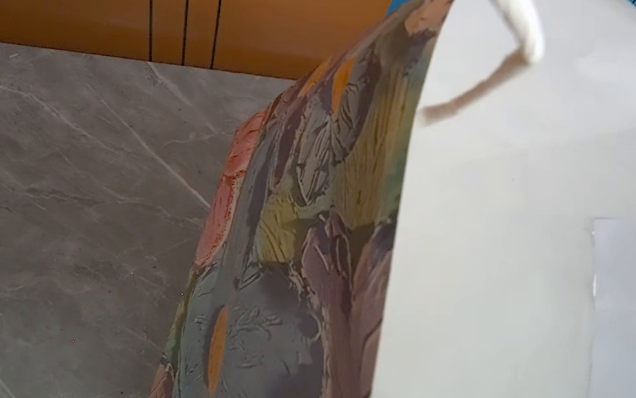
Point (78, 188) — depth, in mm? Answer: 462mm
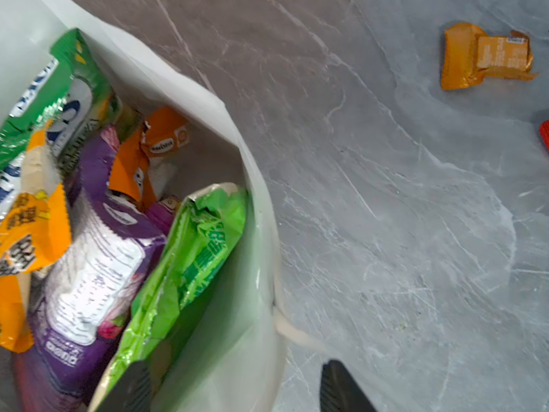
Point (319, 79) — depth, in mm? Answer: 393mm
